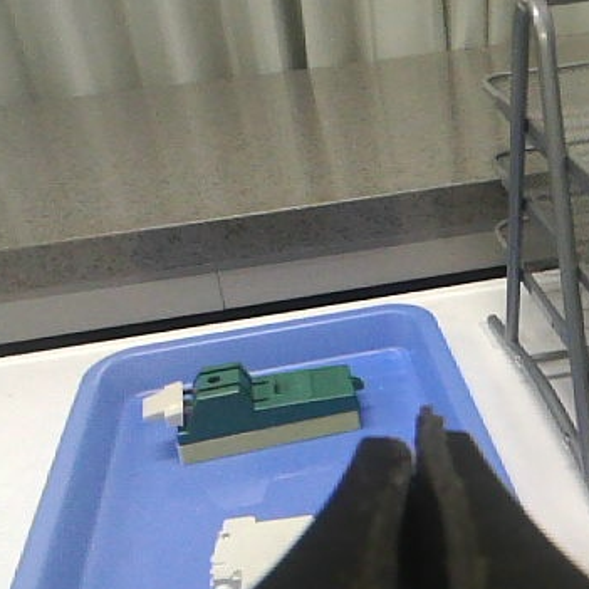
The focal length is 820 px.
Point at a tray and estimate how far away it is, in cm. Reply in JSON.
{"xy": [111, 588], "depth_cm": 45.6}
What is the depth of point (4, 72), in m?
1.183
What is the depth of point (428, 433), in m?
0.115
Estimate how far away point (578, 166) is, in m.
0.423
